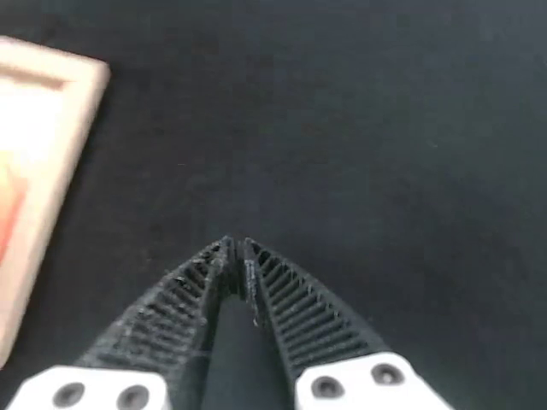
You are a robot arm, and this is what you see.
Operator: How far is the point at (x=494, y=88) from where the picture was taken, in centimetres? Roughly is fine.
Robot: 21 centimetres, roughly.
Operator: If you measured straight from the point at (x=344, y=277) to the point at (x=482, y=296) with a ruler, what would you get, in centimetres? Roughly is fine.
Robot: Just about 6 centimetres.
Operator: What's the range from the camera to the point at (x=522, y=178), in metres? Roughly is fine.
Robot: The camera is 0.19 metres from the point at (x=522, y=178).
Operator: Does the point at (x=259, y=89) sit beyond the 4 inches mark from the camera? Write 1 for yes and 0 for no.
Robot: 1
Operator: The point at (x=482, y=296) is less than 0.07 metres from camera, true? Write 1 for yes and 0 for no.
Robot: 0
